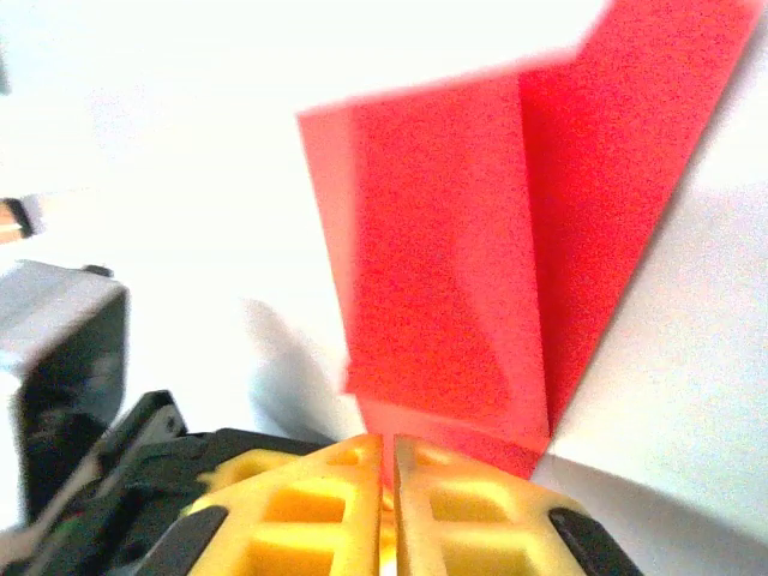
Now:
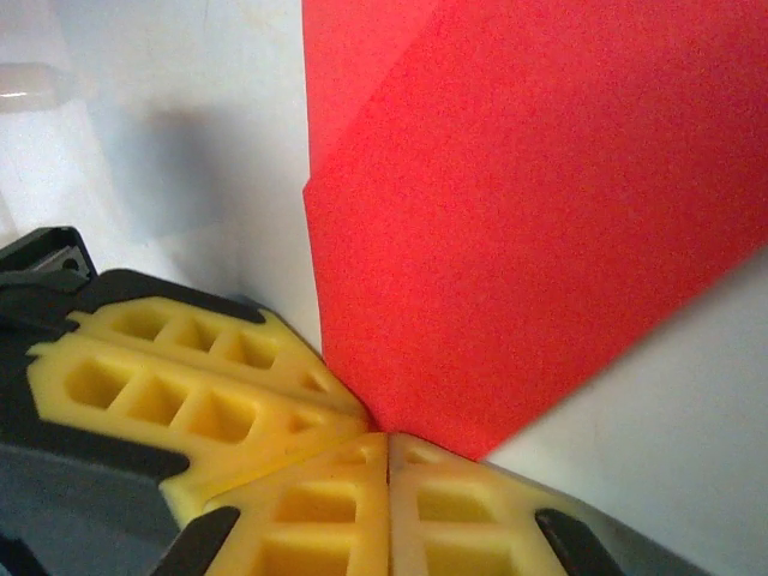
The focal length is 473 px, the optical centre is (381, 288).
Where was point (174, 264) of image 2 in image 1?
[245, 395]
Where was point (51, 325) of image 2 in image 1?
[193, 486]
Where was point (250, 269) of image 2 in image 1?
[320, 414]
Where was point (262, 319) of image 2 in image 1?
hidden
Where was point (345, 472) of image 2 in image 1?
on the gripper
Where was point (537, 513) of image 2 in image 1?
on the gripper
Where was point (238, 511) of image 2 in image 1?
on the gripper
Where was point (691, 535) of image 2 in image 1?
out of view
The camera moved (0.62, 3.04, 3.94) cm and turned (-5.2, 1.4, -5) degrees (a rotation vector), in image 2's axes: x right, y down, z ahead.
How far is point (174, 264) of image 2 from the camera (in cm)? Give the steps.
Match in image 1: (245, 395)
Lens distortion: small
Without the rotation = (245, 395) rotated by (5.2, -1.4, 5) degrees = (228, 339)
Parallax in y = 339 - 264 = 75 px
Pixels from centre = 339 - 288 = 51 px
Depth = (focal length * move down - pixels from centre * move ahead) / parallax = (473 * 3.04 - 51 * 3.94) / 75 = (1437.92 - 200.94) / 75 = 1236.98 / 75 = 16.5 cm
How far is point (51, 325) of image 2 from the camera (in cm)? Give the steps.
Match in image 1: (193, 486)
Lens distortion: small
Without the rotation = (193, 486) rotated by (5.2, -1.4, 5) degrees = (171, 422)
Parallax in x = 171 - 51 = 120 px
Pixels from centre = 171 - 381 = -210 px
Depth = (focal length * move right - pixels from centre * move ahead) / parallax = (473 * 0.62 - (-210) * 3.94) / 120 = (293.26 - (-827.4)) / 120 = 1120.66 / 120 = 9.3 cm
